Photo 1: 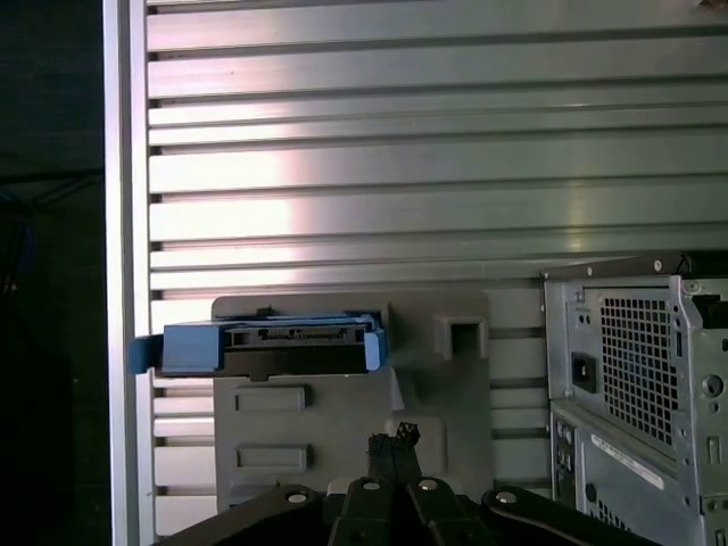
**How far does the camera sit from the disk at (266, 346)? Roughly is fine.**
The image puts the disk at (266, 346) at a depth of 21 cm.

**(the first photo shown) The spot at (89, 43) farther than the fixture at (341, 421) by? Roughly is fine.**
From the camera, the spot at (89, 43) is more distant than the fixture at (341, 421) by 90 cm.

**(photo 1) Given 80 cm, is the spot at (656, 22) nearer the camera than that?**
Yes.

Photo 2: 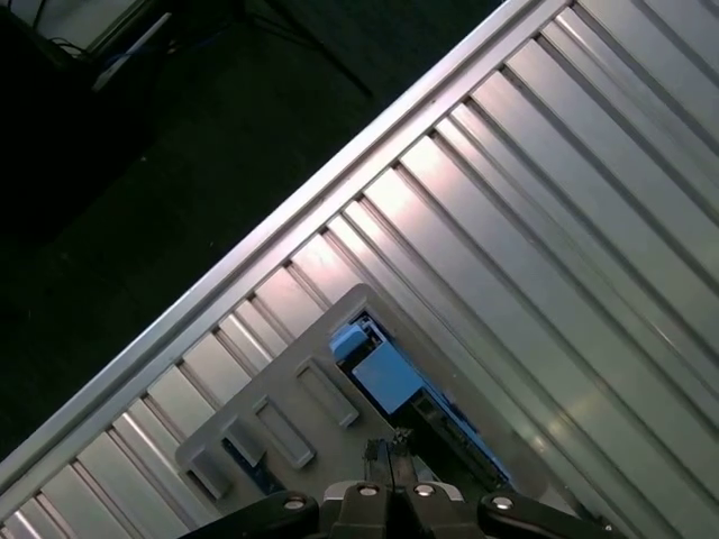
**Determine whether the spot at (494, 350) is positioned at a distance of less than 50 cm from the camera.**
Yes.

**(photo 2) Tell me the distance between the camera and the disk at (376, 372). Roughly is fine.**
The disk at (376, 372) lies at roughly 20 cm from the camera.

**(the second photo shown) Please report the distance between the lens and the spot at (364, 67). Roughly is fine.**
Looking through the camera, the spot at (364, 67) is about 121 cm away.

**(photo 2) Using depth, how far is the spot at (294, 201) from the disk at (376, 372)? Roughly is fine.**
The 3D distance between the spot at (294, 201) and the disk at (376, 372) comes to 20 cm.

